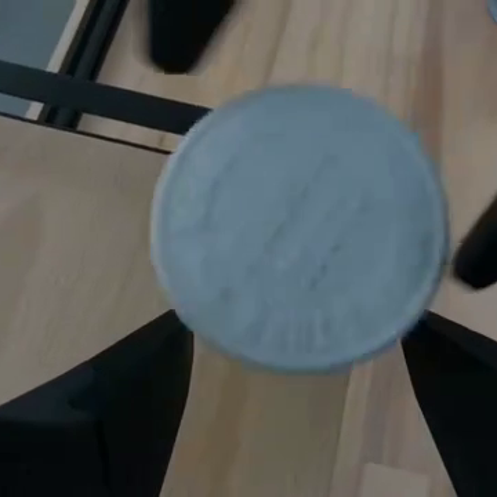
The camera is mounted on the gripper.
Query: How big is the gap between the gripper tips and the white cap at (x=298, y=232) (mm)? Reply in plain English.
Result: The white cap at (x=298, y=232) sits 49 millimetres from the gripper's fingertips.
